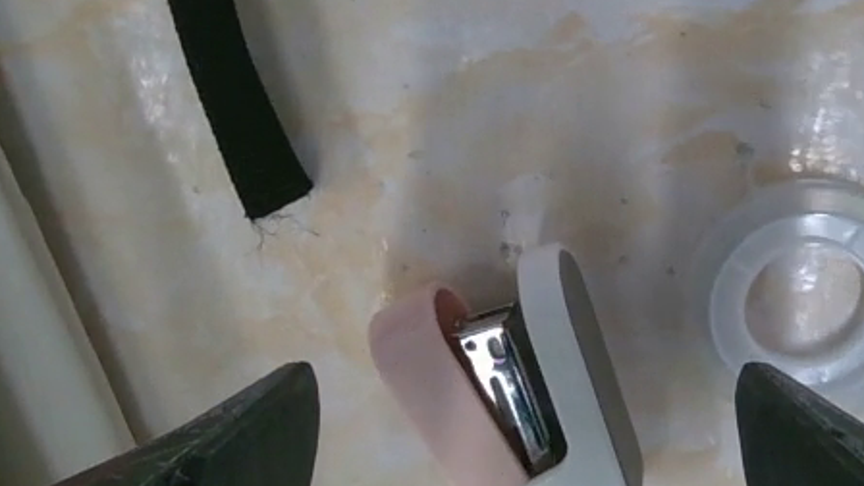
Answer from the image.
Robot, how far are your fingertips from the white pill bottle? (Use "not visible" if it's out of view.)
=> not visible
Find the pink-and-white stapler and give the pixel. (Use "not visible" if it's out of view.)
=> (581, 431)
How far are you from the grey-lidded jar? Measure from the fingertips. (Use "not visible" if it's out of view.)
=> not visible
